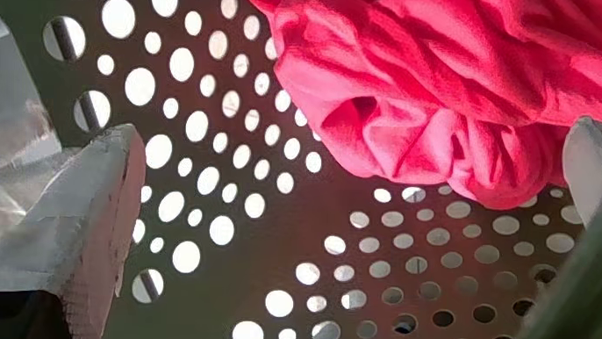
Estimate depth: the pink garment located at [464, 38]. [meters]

Estimated at 0.250m.

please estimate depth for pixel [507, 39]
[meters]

The depth is 0.254m.

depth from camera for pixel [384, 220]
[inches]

15.7in, roughly.

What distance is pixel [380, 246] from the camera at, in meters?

Estimated at 0.384m.

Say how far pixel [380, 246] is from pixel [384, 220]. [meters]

It comes to 0.022m.

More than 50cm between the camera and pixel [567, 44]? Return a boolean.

False

